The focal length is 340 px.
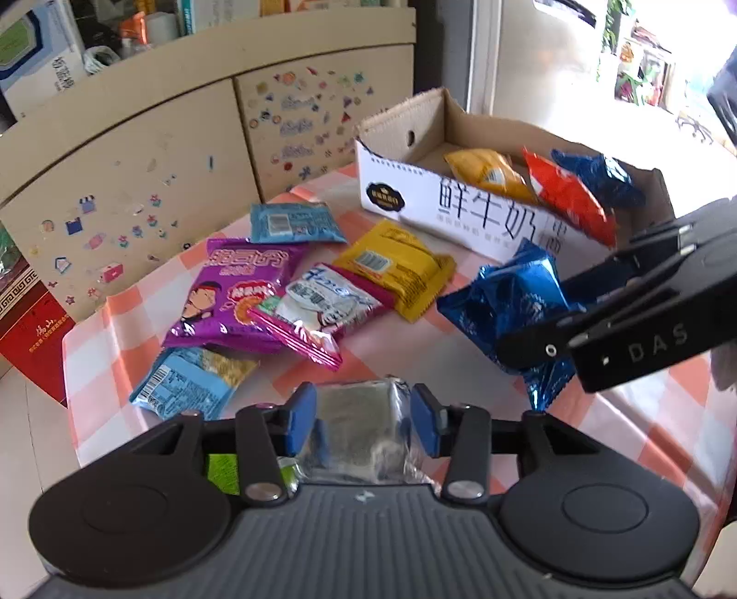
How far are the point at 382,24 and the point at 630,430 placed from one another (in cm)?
49.2

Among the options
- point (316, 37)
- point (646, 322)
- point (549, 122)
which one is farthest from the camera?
point (549, 122)

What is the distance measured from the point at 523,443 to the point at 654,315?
52mm

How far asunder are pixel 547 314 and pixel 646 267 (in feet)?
0.237

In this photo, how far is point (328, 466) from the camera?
0.112 metres

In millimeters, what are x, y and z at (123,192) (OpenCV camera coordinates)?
(-228, -110, 253)

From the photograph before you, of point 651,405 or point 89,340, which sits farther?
point 89,340

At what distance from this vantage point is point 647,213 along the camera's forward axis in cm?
25.0

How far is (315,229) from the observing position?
0.280 meters

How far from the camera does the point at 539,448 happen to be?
0.072 meters

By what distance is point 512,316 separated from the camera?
0.523 feet

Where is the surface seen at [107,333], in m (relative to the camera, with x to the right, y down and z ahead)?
(-0.239, 0.023, 0.254)

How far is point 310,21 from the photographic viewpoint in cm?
26.9

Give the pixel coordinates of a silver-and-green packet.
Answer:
[357, 410]

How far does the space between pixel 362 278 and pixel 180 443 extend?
0.196 m

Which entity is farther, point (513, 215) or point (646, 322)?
point (513, 215)

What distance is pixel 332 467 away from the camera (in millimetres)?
112

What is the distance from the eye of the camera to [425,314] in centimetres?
24.5
